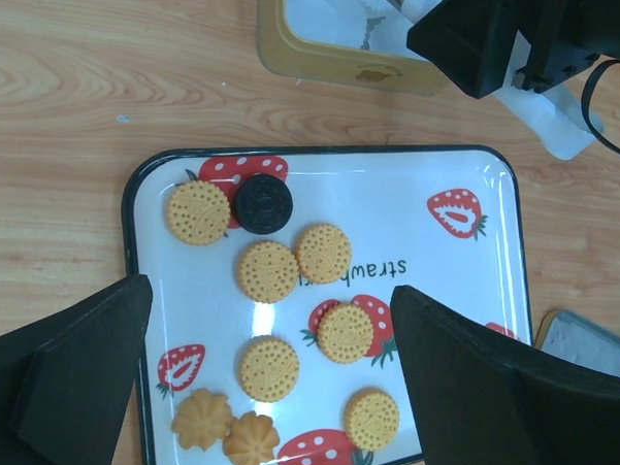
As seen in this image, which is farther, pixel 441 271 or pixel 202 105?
pixel 441 271

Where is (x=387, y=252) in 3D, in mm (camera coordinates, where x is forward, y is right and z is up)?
(392, 66, -17)

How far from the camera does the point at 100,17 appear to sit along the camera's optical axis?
0.313 m

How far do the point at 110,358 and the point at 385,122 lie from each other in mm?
342

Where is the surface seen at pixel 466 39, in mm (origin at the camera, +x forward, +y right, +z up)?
(265, 90, 111)

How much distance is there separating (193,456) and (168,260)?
14.4 centimetres

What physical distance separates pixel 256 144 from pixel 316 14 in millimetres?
123

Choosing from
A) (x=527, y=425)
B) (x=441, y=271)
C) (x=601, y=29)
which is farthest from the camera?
(x=441, y=271)

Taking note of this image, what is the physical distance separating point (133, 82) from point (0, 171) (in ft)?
0.366

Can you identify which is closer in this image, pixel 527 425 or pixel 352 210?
pixel 527 425

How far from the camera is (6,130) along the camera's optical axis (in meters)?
0.285

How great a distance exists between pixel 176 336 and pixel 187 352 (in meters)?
0.014

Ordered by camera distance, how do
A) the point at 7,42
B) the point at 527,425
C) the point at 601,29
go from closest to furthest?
1. the point at 527,425
2. the point at 601,29
3. the point at 7,42

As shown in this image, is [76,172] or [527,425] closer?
[527,425]

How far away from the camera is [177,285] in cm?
32.0

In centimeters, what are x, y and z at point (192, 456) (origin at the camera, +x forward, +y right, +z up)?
(31.5, -8.6, -16.3)

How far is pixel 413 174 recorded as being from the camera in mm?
406

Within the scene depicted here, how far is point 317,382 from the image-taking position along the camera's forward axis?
1.182ft

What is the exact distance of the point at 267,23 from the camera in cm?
33.5

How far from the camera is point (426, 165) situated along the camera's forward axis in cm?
41.0

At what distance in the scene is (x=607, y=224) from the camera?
50.7cm

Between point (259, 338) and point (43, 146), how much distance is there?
0.209m

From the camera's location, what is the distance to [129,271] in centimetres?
29.8
